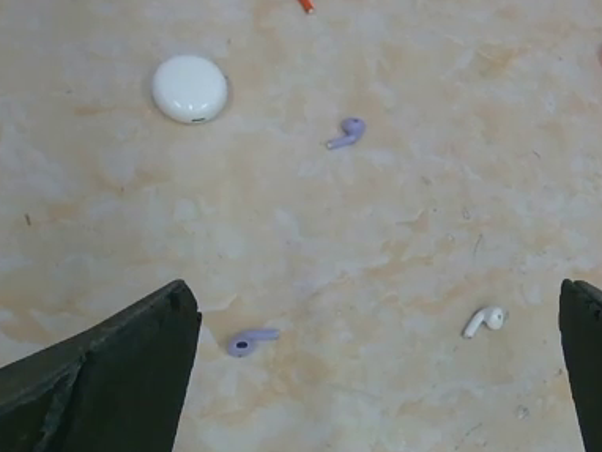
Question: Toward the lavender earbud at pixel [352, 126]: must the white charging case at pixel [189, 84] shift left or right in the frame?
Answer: right

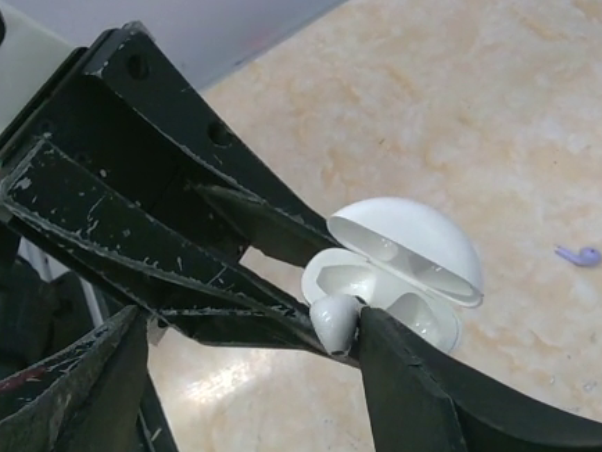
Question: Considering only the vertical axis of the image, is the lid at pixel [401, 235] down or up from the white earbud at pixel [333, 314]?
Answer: up

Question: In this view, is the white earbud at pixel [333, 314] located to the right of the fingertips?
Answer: yes

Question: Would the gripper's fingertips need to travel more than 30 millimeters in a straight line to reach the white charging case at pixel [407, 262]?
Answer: yes

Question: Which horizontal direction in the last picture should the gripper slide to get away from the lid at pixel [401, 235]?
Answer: left

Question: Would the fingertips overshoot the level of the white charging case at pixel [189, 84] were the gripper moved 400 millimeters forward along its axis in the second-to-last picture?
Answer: yes

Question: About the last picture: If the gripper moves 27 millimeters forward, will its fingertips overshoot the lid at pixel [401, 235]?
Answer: yes

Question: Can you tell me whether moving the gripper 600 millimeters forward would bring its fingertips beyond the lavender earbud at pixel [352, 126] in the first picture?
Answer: yes

